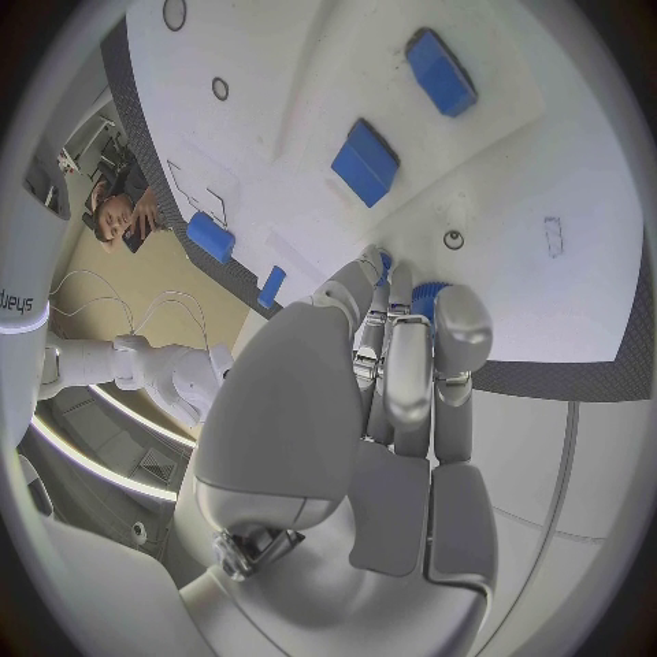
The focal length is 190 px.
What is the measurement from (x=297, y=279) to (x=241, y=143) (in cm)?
12.6

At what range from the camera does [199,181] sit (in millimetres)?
114

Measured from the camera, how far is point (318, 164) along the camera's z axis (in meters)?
0.082

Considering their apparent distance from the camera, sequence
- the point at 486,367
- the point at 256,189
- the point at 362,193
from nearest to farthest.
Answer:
the point at 362,193, the point at 256,189, the point at 486,367

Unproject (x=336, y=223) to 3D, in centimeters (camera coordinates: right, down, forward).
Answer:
(0.3, -5.5, 11.3)

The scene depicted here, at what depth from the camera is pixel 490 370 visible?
17.0 centimetres

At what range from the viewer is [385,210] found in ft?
0.282

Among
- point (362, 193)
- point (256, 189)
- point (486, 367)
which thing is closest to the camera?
point (362, 193)

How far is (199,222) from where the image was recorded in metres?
0.180

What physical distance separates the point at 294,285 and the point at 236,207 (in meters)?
0.097

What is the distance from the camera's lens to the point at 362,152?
54mm

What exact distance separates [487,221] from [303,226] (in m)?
0.118

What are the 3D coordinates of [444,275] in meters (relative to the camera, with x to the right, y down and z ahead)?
(0.069, -0.027, 0.101)

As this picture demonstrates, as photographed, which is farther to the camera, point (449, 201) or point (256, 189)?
point (256, 189)

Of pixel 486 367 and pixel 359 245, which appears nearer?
pixel 359 245

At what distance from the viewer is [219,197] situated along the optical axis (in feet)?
0.388

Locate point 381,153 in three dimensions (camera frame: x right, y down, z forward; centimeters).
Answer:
(1.9, -5.4, 5.8)

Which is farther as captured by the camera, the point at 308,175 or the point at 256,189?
the point at 256,189

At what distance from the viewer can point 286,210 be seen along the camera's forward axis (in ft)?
0.408

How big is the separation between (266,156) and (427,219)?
0.096 m

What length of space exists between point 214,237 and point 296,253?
0.120 m

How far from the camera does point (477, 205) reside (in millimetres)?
60

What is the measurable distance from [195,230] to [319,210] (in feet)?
0.590
